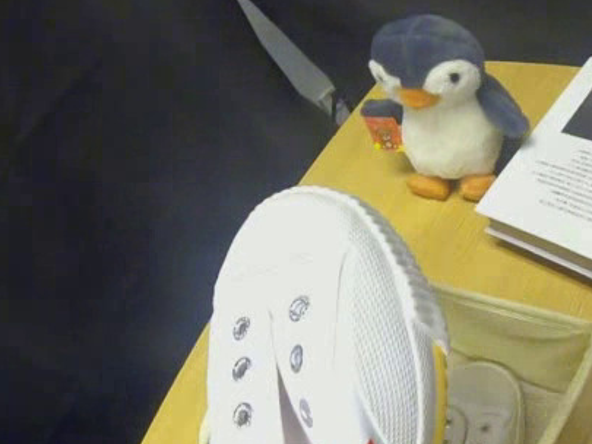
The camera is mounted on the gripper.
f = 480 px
* **pixel <234, 219> depth value (inches):** 43.1
* **which farther pixel <84, 83> vs pixel <509, 196>:** pixel <84, 83>
* **camera depth of the plush penguin (inches):** 17.1
